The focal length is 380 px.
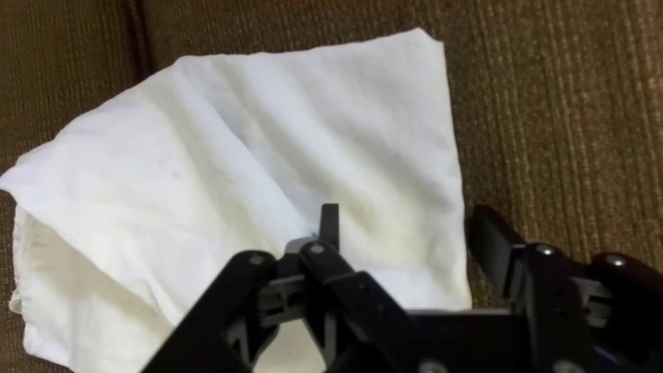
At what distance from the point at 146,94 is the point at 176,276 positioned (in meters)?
0.092

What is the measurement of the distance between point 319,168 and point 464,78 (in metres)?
0.074

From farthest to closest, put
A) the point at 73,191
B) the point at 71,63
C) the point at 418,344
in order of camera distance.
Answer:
the point at 71,63 → the point at 73,191 → the point at 418,344

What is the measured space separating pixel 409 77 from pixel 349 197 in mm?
57

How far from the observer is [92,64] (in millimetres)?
246

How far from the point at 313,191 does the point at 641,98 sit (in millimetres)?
133

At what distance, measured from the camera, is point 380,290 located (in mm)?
95

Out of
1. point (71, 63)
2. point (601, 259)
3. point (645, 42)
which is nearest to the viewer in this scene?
point (601, 259)

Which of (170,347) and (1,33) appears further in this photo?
(1,33)

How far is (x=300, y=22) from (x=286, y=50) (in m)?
0.015

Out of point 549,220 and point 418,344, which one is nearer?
point 418,344

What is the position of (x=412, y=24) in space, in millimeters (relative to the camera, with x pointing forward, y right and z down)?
(172, 36, -74)

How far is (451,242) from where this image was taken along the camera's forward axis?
0.155 m

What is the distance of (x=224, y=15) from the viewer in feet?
0.699

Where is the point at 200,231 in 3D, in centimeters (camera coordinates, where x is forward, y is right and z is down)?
(17.9, -6.3, 2.1)

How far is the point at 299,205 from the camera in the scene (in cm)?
17.4

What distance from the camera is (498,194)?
15.9 centimetres

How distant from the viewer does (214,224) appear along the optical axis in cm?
17.8

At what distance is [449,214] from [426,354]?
9.2cm

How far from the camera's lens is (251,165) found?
0.571 feet

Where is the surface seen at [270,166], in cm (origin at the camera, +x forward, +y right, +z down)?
(17.8, -3.0, -1.0)

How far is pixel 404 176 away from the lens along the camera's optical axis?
0.162 metres

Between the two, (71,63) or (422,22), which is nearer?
(422,22)
